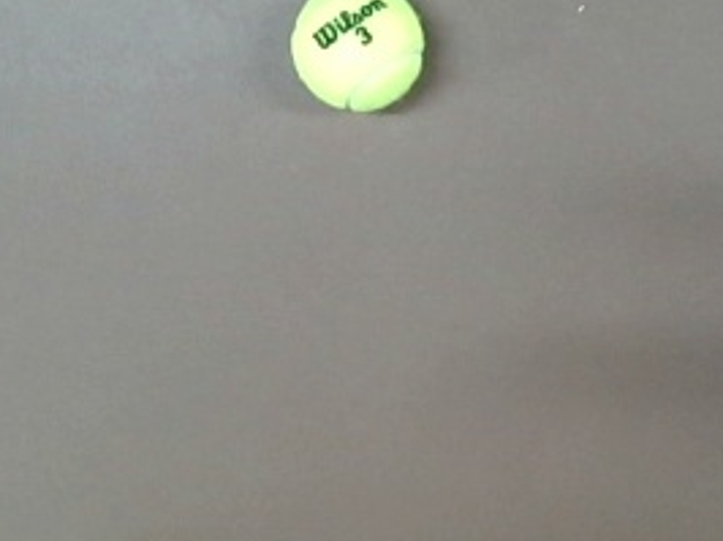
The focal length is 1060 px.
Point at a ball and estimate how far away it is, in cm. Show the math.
Location: (357, 50)
Endpoints: (289, 46), (425, 46)
Size in pixels = 425 - 289 = 136 px
Actual size ≈ 7.0 cm
Depth = focal length · actual size / size in pixels = 1060 · 7.0 / 136 = 54.6 cm
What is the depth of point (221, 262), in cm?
61.4
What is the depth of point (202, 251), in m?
0.613
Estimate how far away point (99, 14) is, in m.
0.589
